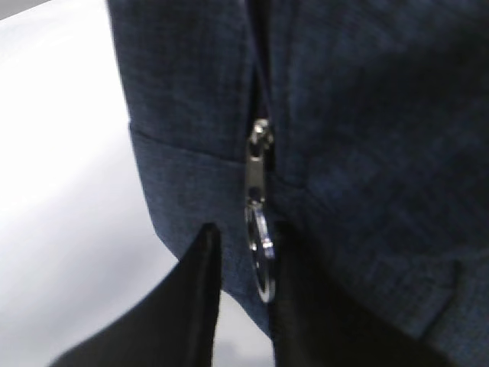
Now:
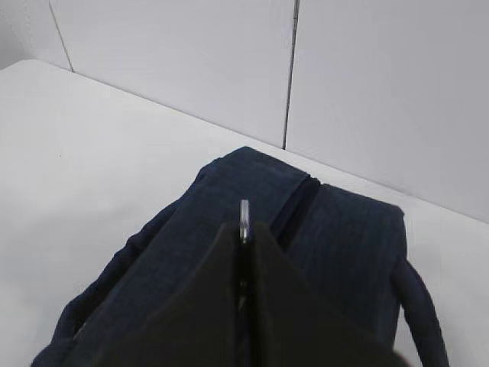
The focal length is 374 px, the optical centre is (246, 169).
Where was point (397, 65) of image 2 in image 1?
out of view
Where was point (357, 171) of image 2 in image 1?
out of view
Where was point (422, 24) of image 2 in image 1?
out of view
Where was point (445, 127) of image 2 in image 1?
out of view
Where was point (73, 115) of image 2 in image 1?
out of view
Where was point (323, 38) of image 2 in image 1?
out of view
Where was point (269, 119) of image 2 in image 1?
out of view
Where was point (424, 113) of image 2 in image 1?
out of view
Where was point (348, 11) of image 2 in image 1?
out of view
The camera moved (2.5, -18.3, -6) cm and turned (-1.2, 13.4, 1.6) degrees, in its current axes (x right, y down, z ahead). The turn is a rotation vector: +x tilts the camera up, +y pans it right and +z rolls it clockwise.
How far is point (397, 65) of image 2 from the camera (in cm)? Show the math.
Match in image 1: out of view, so can't triangulate
Depth by eye: about 35.3 cm
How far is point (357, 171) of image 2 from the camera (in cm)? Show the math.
Match in image 1: out of view, so can't triangulate
Depth by eye: about 46.4 cm
